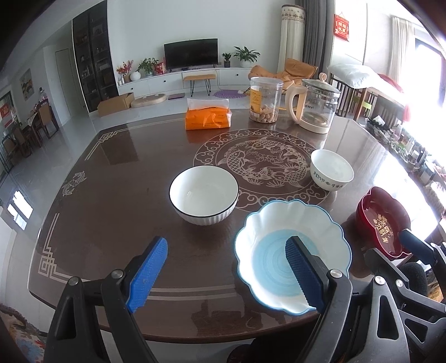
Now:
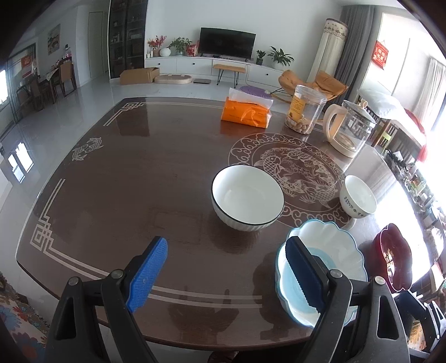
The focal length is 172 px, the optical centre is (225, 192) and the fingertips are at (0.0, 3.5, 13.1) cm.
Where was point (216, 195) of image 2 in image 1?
[175, 199]
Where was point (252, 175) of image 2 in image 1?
[207, 174]
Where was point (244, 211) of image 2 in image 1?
[201, 207]
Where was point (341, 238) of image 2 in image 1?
[312, 213]
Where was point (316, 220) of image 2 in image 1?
[278, 201]
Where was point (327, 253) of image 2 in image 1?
[302, 232]
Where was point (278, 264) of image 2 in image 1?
[235, 249]
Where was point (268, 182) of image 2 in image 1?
[223, 176]
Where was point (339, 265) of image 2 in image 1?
[316, 242]
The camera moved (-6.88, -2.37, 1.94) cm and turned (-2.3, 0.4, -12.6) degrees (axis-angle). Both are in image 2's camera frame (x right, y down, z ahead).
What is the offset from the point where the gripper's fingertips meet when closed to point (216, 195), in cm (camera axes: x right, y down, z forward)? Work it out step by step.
In image 1: (175, 199)
Lens distortion: small
Corrected for the turn = (175, 199) rotated by (2.3, -0.4, 12.6) degrees = (174, 181)
Disparity in x = 174 - 216 = -42 px
Pixels from centre = 174 - 225 = -51 px
Depth = (focal length · move right - pixels from centre · move ahead) / disparity = (172 · (-6.88) - (-51) · 1.94) / (-42) = (-1183.36 - (-98.94)) / (-42) = -1084.42 / (-42) = 25.8 cm
Right of the camera = (x - centre x) · depth / focal length = (216 - 225) · 25.8 / 172 = -1.4 cm
Down from the camera = (y - centre y) · depth / focal length = (195 - 192) · 25.8 / 172 = 0.5 cm
From the fingertips = (right, down, depth) - fingertips = (-1.4, 0.5, 25.8) - (0.0, 3.5, 13.1) = (-1.4, -3.0, 12.7) cm
Between the fingers? no
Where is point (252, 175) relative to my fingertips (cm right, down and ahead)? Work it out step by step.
In image 1: (207, 174)
Lens distortion: small
Corrected for the turn = (207, 174) rotated by (2.3, -0.4, 12.6) degrees = (211, 163)
Disparity in x = 211 - 252 = -41 px
Pixels from centre = 211 - 225 = -14 px
Depth = (focal length · move right - pixels from centre · move ahead) / disparity = (172 · (-6.88) - (-14) · 1.94) / (-41) = (-1183.36 - (-27.16)) / (-41) = -1156.2 / (-41) = 28.2 cm
Right of the camera = (x - centre x) · depth / focal length = (252 - 225) · 28.2 / 172 = 4.4 cm
Down from the camera = (y - centre y) · depth / focal length = (175 - 192) · 28.2 / 172 = -2.8 cm
From the fingertips = (right, down, depth) - fingertips = (4.4, -2.8, 28.2) - (0.0, 3.5, 13.1) = (4.4, -6.3, 15.1) cm
Between the fingers? no
